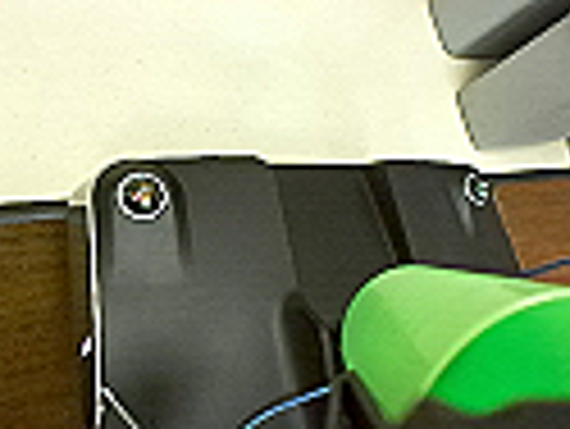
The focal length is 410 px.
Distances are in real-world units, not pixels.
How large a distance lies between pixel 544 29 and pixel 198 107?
819 millimetres

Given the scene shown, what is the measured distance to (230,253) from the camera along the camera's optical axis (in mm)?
490

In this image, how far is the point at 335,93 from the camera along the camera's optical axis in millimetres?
828

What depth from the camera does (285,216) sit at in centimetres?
58.8

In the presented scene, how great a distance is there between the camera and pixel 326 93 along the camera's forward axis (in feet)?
2.685

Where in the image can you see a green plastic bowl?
(503, 349)

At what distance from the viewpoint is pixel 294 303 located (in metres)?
0.483

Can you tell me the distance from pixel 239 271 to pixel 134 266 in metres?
0.115

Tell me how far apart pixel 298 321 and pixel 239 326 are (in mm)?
68

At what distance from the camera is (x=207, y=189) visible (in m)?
0.511

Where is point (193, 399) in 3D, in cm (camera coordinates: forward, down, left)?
(41.9, 18.7, 9.2)

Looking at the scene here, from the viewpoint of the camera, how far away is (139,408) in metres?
0.401

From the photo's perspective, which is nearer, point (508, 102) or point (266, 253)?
point (266, 253)

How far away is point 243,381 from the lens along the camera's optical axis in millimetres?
439

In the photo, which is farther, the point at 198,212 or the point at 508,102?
the point at 508,102

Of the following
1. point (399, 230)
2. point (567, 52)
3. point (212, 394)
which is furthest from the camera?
point (567, 52)

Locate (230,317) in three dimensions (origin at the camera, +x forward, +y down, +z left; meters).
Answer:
(0.461, 0.114, 0.061)

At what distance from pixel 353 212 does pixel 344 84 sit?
33.9cm
